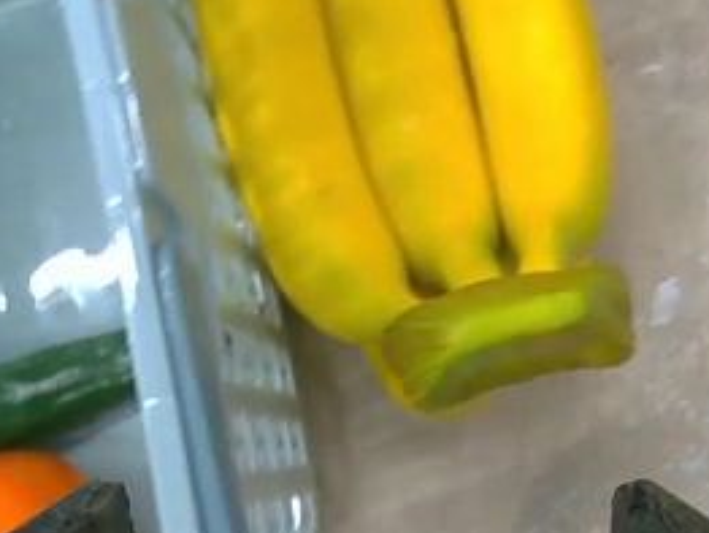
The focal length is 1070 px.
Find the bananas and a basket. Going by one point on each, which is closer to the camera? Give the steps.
Bananas: pixel (401, 31), depth ≈ 28.8 cm
Basket: pixel (147, 271), depth ≈ 19.3 cm
Compare the depths: 19.3 < 28.8
Answer: basket
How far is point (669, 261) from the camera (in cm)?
33.8
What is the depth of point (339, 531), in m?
0.356
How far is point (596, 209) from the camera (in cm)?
28.5
